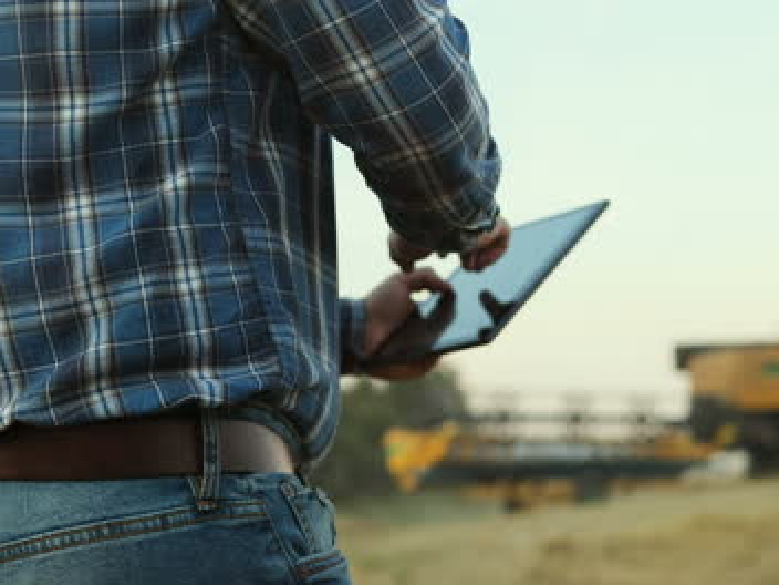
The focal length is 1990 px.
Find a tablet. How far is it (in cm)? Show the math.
Pixel: (487, 291)
Opposite edges: (366, 364), (607, 202)
Apparent size = √((607 − 366)² + (364 − 202)²) = 290 px
Actual size ≈ 22.7 cm
Depth = focal length × actual size / apparent size = 1990 × 22.7 / 290 = 155.8 cm
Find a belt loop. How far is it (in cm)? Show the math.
Pixel: (209, 459)
Opposite edges: (209, 510), (211, 411)
Apparent size = √((211 − 209)² + (510 − 411)²) = 99 px
Actual size ≈ 6.3 cm
Depth = focal length × actual size / apparent size = 1990 × 6.3 / 99 = 126.6 cm
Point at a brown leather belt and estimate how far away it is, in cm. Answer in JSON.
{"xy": [107, 450], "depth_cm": 125.0}
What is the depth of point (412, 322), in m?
1.62
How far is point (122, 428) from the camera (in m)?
1.25
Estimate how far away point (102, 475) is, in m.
1.25
